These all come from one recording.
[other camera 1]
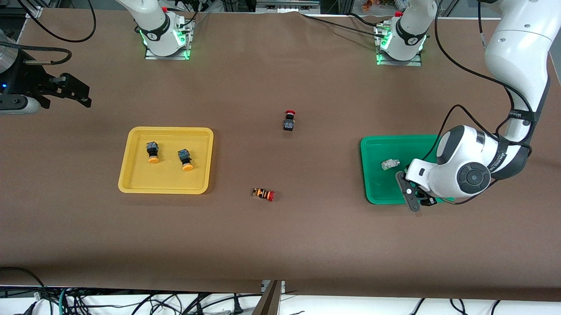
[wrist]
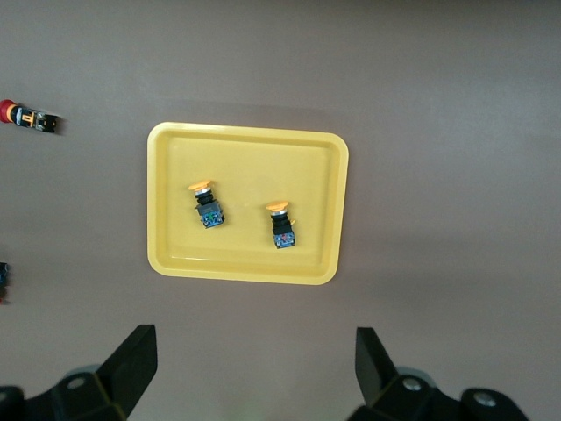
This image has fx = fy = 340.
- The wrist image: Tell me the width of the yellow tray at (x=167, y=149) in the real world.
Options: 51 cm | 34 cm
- 34 cm
